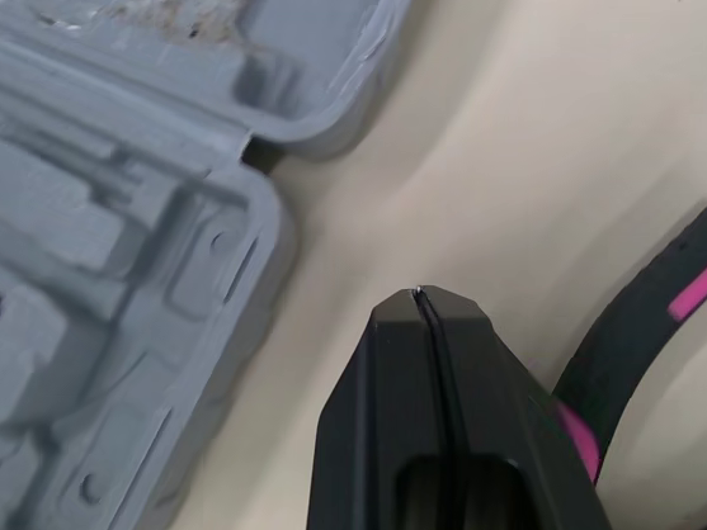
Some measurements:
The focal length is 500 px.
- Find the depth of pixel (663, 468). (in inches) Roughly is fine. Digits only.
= 4
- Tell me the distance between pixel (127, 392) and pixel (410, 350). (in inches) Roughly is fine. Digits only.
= 3
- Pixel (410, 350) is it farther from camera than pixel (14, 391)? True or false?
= False
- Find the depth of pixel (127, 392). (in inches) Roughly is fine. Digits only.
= 5
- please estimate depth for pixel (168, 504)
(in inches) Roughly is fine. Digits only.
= 5
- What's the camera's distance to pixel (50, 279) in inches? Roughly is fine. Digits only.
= 6
